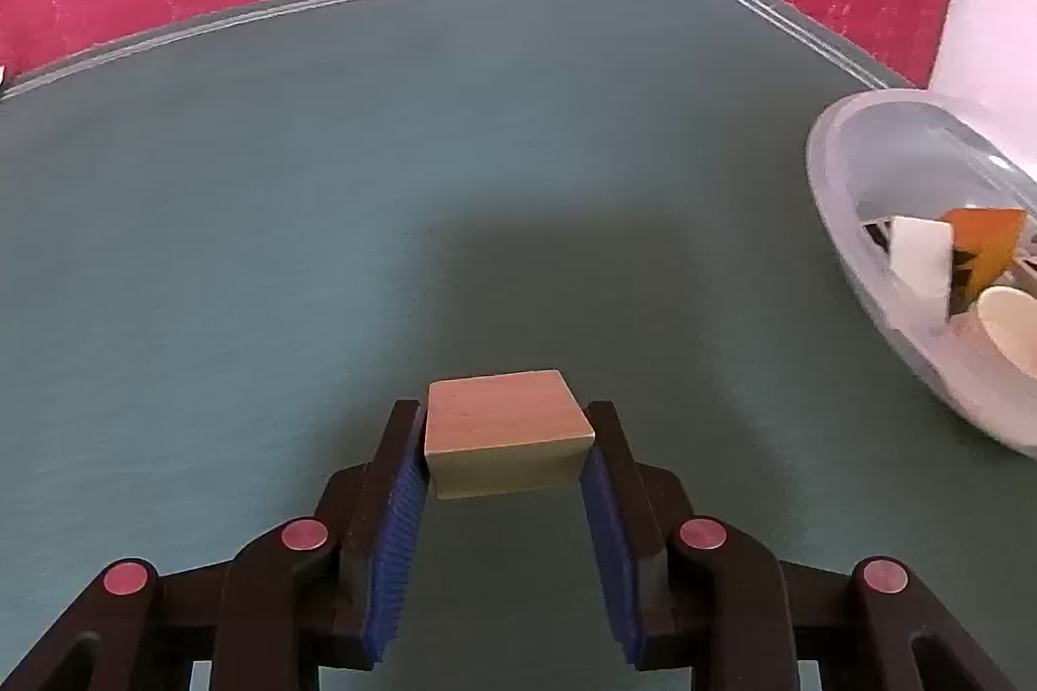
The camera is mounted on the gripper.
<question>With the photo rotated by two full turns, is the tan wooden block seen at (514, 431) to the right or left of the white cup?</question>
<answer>left</answer>
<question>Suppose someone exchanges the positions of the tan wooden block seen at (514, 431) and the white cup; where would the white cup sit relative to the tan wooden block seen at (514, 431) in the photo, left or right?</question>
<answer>left</answer>
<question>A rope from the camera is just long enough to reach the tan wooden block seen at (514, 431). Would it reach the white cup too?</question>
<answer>no</answer>
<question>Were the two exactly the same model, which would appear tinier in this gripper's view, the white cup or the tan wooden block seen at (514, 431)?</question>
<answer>the white cup</answer>
